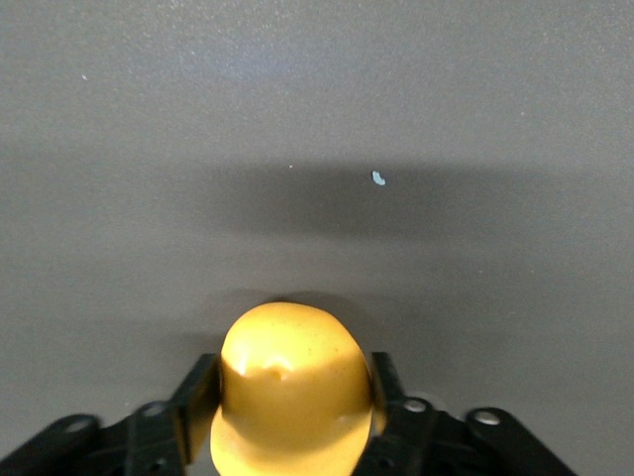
Hey, which is nearer the camera, the potato at <293, 398> or the spot at <517, 264>?
the potato at <293, 398>
Can you tell how far the spot at <493, 151> is from the camera? A rough figure will do.
approx. 154 millimetres
Does the gap between the lens and the spot at <58, 127> exceed 70 millimetres? (Y/N)
Y
Depth reading at the spot at <558, 224>? A rough figure will do.
approx. 164 millimetres
Now determine: the spot at <244, 456> or the spot at <427, 231>, which is farther from the camera?
the spot at <427, 231>
Say whether the spot at <280, 256> is located less than 69 millimetres from the camera that shot this. (Y/N)
N
